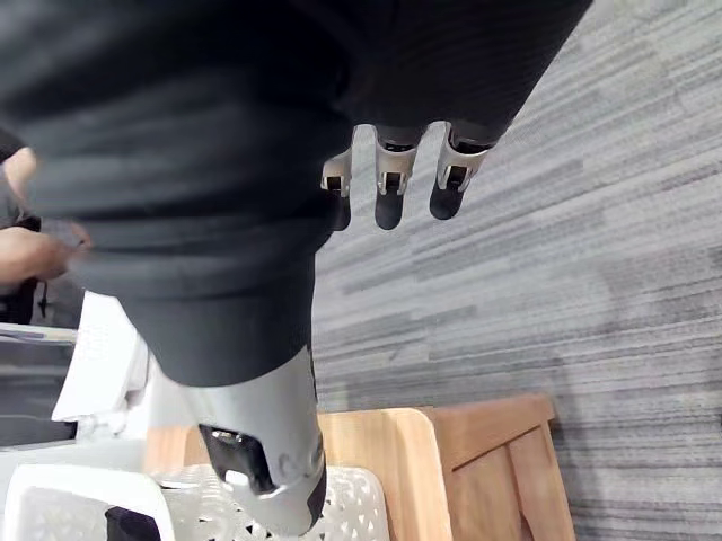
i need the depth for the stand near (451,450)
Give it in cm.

I'd say 24 centimeters.

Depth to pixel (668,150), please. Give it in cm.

The camera is 55 centimeters from pixel (668,150).

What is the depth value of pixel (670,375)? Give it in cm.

Maybe 49 centimeters.

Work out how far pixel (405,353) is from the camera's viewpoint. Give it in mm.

The camera is 771 millimeters from pixel (405,353).

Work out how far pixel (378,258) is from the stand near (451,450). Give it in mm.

Around 656 millimeters, point to point.

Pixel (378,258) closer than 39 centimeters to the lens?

No.

